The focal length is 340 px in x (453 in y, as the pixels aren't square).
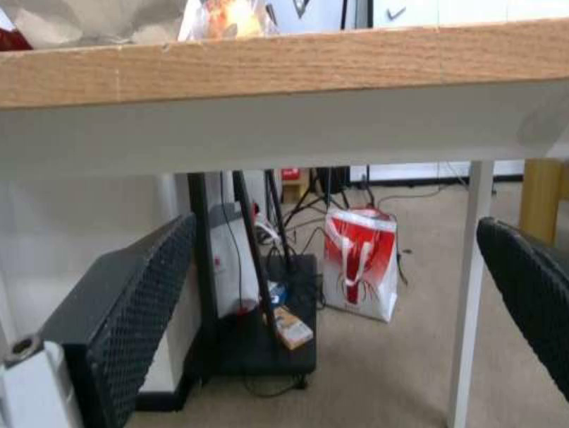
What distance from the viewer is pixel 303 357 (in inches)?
43.54

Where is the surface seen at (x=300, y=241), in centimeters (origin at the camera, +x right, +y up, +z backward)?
(9.9, -12.6, -203.4)

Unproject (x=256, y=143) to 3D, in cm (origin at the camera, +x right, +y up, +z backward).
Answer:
(-2.1, 4.0, -26.2)

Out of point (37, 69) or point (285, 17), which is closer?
point (37, 69)

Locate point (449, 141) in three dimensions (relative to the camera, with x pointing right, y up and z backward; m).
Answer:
(0.127, 0.041, -0.254)

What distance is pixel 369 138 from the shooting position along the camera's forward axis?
0.843 feet

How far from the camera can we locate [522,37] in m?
0.14

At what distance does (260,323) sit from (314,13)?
2.02 m

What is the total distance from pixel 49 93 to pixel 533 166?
204.6cm

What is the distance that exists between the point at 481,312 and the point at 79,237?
1.44 m

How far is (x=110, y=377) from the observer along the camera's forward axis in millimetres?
71

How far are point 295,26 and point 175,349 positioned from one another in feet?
6.97

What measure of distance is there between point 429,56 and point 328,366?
3.715ft

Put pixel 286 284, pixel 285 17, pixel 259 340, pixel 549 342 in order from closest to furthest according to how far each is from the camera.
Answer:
pixel 549 342
pixel 259 340
pixel 286 284
pixel 285 17

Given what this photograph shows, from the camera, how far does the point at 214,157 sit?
0.917 ft

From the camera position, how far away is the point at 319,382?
1.13 m

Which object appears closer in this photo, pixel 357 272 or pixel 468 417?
pixel 468 417

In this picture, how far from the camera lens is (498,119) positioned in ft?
0.77

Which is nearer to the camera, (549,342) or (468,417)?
(549,342)

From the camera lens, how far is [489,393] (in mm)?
1012

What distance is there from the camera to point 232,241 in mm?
1189

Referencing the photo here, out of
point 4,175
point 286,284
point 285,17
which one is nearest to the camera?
point 4,175

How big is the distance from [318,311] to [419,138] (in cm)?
125.5
